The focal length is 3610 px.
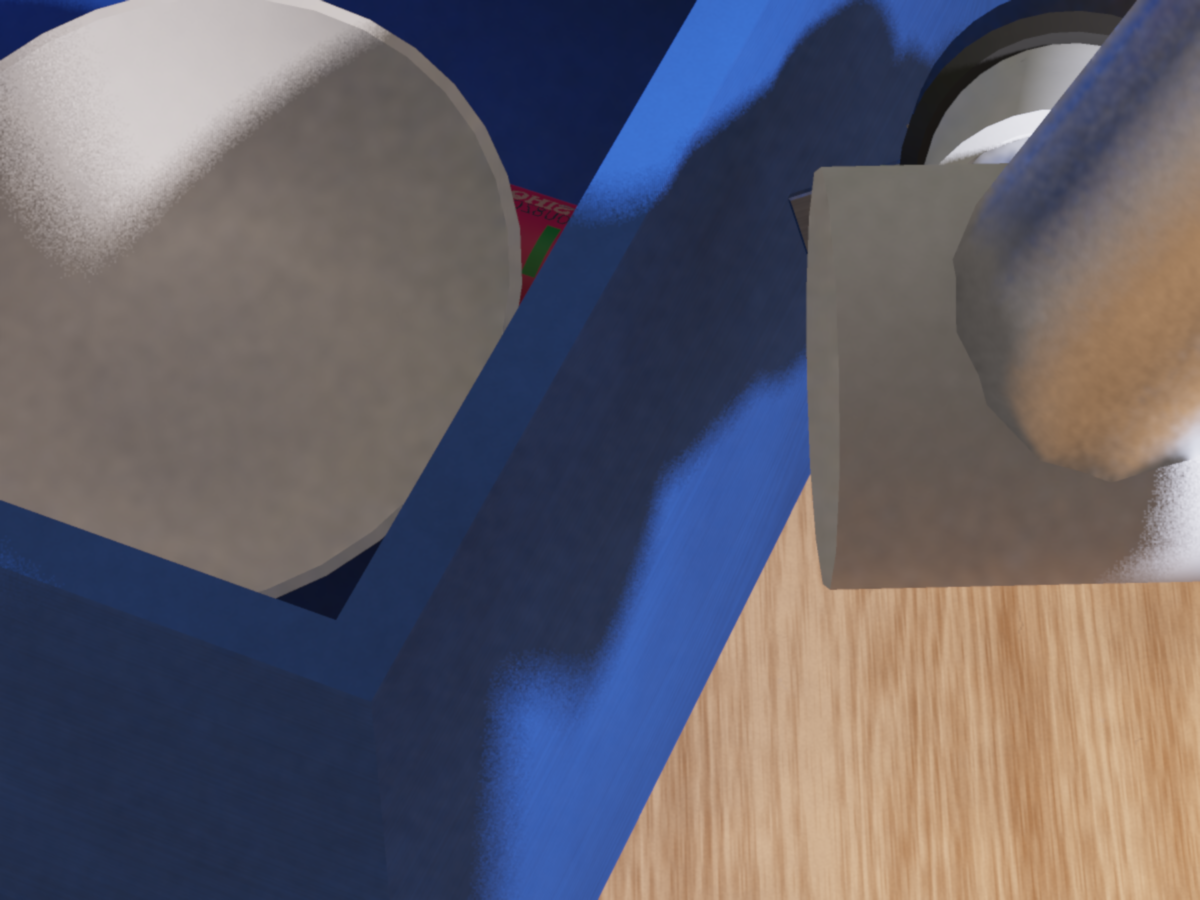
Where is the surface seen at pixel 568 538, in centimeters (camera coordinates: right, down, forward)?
(-0.6, 1.8, 72.9)

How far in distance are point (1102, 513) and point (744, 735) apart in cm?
36.5

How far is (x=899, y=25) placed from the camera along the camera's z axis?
0.87 metres

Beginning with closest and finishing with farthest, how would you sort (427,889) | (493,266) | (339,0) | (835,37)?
(427,889), (835,37), (493,266), (339,0)

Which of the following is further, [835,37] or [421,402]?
[421,402]

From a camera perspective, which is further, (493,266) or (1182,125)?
(493,266)

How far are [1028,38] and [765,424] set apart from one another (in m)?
0.20

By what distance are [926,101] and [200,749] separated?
18.8 centimetres

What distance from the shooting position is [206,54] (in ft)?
2.98

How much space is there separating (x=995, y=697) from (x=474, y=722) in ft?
0.76

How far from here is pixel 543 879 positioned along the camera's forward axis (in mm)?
804

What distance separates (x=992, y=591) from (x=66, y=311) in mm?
246

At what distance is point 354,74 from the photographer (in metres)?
0.90

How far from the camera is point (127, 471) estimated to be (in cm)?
89.3

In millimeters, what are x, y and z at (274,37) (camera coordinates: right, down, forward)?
(-81, -103, 902)

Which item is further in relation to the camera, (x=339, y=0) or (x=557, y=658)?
(x=339, y=0)

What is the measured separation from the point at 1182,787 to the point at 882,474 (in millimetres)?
377

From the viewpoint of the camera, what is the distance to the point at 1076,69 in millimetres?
661

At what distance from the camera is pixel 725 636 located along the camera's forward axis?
2.977 feet

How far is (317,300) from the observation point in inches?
35.54

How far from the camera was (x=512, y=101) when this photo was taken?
40.24 inches

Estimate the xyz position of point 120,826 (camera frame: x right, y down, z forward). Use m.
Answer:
(-0.095, 0.074, 0.713)

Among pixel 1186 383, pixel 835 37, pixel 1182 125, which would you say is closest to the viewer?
pixel 1182 125
